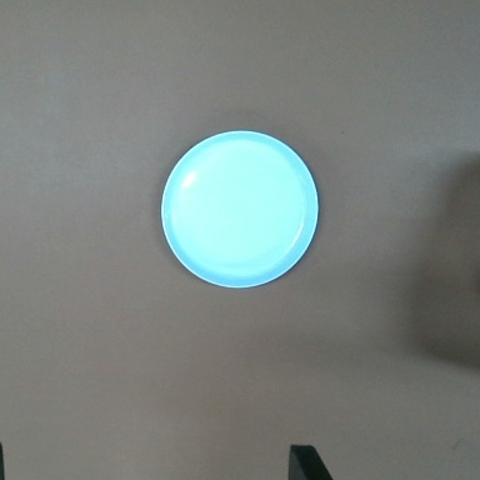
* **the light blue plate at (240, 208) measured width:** 7 inches.
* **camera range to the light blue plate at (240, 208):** 23 inches.
